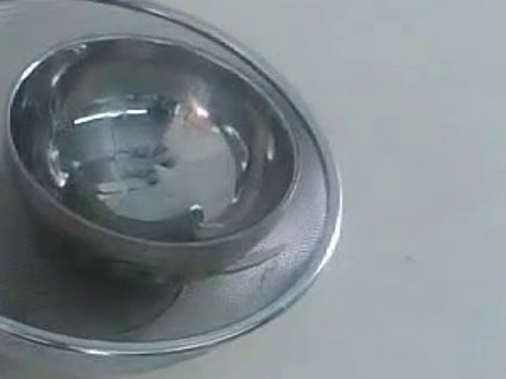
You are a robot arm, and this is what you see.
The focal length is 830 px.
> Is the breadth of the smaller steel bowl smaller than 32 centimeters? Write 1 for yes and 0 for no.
1
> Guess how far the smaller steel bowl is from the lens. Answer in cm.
roughly 42.1 centimeters
